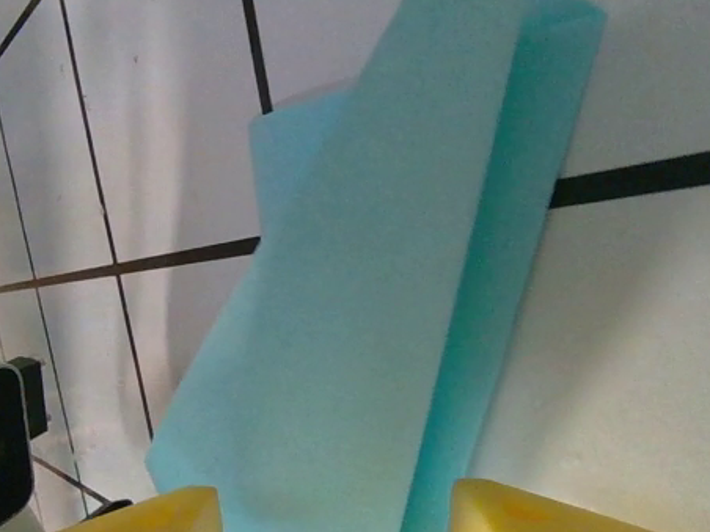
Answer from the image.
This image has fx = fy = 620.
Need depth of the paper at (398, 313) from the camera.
10.5cm
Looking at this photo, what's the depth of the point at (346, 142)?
10.7cm
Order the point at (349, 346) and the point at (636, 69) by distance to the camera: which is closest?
the point at (636, 69)
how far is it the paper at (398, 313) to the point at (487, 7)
4.8cm
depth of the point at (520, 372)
9.9cm
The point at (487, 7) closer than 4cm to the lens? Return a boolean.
false
